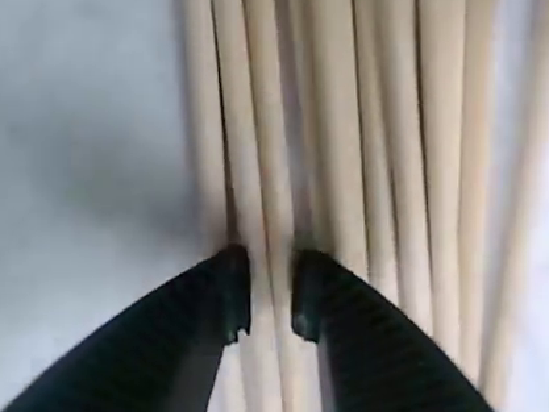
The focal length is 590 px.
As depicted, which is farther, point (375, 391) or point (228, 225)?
point (228, 225)

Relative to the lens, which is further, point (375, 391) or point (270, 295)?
point (270, 295)

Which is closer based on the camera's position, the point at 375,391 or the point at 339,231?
the point at 375,391

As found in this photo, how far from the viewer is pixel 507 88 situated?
12.6 centimetres

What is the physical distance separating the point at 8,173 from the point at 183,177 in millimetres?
36

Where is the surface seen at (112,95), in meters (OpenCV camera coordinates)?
(-0.033, -0.023, 0.120)

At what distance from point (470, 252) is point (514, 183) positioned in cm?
1.8

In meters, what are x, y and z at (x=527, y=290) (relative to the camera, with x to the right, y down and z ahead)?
(0.061, 0.020, 0.147)

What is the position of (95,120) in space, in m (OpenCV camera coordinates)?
(-0.037, -0.018, 0.122)

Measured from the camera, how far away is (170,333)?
10.2 centimetres

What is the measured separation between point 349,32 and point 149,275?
70 mm

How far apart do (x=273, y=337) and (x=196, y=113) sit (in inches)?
2.13

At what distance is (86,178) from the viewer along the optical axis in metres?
0.126

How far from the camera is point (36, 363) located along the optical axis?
0.141 metres

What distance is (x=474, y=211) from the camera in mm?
135

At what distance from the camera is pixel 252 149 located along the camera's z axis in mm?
126

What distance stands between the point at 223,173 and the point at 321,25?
0.121ft

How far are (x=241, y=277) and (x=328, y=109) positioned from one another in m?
0.039

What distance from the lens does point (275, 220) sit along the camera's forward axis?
5.20 inches

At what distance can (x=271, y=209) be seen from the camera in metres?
0.132

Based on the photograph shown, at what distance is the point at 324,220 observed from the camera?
0.440ft
